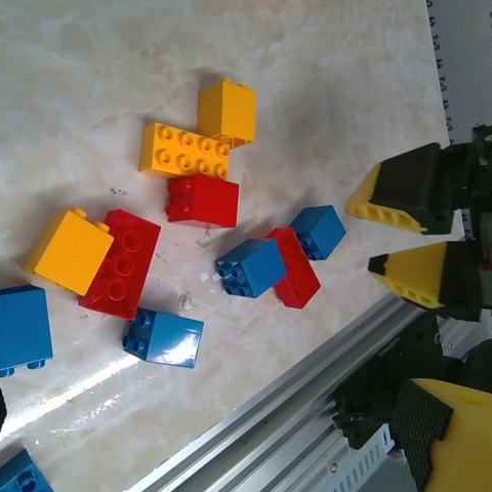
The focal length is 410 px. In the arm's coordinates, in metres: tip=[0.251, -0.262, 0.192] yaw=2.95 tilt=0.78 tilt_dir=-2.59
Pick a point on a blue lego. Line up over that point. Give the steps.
Blue lego: pixel (12, 315)
Where the gripper would land: (35, 322)
Error right in the picture ≈ -0.011 m
Error up in the picture ≈ 0.004 m
Picture right, in the arm's axes = (cos(yaw), sin(yaw)) = (cos(2.95), sin(2.95)) = (-0.982, 0.190)
Picture up, in the arm's axes = (-sin(yaw), cos(yaw)) = (-0.190, -0.982)
Move = error right × picture right + error up × picture up = -0.011 × (-0.982, 0.190) + 0.004 × (-0.190, -0.982) = (0.010, -0.006) m
New position = tip + move = (0.251, -0.262) + (0.010, -0.006) = (0.261, -0.268) m
Length of the move = √(0.010² + (-0.006)²) = 0.012 m
Lined up before moving (within 0.02 m)? 0.012 < 0.02, so yes
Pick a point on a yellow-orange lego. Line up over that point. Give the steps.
Yellow-orange lego: pixel (67, 256)
Where the gripper would land: (35, 322)
Error right in the picture ≈ 0.016 m
Error up in the picture ≈ 0.035 m
Picture right, in the arm's axes = (cos(yaw), sin(yaw)) = (cos(2.95), sin(2.95)) = (-0.982, 0.190)
Picture up, in the arm's axes = (-sin(yaw), cos(yaw)) = (-0.190, -0.982)
Move = error right × picture right + error up × picture up = 0.016 × (-0.982, 0.190) + 0.035 × (-0.190, -0.982) = (-0.022, -0.031) m
New position = tip + move = (0.251, -0.262) + (-0.022, -0.031) = (0.229, -0.293) m
Length of the move = √((-0.022)² + (-0.031)²) = 0.038 m
Lined up before moving (within 0.02 m)? 0.038 ≥ 0.02, so no
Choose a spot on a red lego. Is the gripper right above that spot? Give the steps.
Red lego: pixel (113, 294)
Where the gripper would land: (35, 322)
Error right in the picture ≈ 0.049 m
Error up in the picture ≈ 0.012 m
Picture right, in the arm's axes = (cos(yaw), sin(yaw)) = (cos(2.95), sin(2.95)) = (-0.982, 0.190)
Picture up, in the arm's axes = (-sin(yaw), cos(yaw)) = (-0.190, -0.982)
Move = error right × picture right + error up × picture up = 0.049 × (-0.982, 0.190) + 0.012 × (-0.190, -0.982) = (-0.050, -0.002) m
New position = tip + move = (0.251, -0.262) + (-0.050, -0.002) = (0.201, -0.264) m
Length of the move = √((-0.050)² + (-0.002)²) = 0.050 m
Lined up (within 0.02 m)? 0.050 ≥ 0.02, so no
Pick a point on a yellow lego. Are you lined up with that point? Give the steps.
Yellow lego: pixel (227, 105)
Where the gripper would land: (35, 322)
Error right in the picture ≈ 0.126 m
Error up in the picture ≈ 0.145 m
Picture right, in the arm's axes = (cos(yaw), sin(yaw)) = (cos(2.95), sin(2.95)) = (-0.982, 0.190)
Picture up, in the arm's axes = (-sin(yaw), cos(yaw)) = (-0.190, -0.982)
Move = error right × picture right + error up × picture up = 0.126 × (-0.982, 0.190) + 0.145 × (-0.190, -0.982) = (-0.151, -0.118) m
New position = tip + move = (0.251, -0.262) + (-0.151, -0.118) = (0.100, -0.380) m
Length of the move = √((-0.151)² + (-0.118)²) = 0.192 m
Lined up (within 0.02 m)? 0.192 ≥ 0.02, so no
